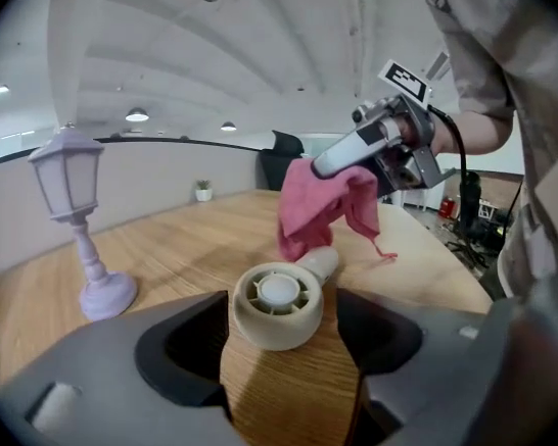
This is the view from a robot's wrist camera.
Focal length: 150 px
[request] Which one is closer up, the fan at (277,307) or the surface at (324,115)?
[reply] The fan at (277,307), I think.
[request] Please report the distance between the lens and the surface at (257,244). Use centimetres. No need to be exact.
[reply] 27 centimetres, roughly.
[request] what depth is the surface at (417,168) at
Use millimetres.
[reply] I'd estimate 132 millimetres.
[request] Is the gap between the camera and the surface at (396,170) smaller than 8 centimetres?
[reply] No
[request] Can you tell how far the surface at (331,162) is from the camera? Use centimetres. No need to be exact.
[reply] Around 14 centimetres.
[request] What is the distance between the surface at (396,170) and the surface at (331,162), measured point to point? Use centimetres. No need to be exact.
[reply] I'd say 10 centimetres.
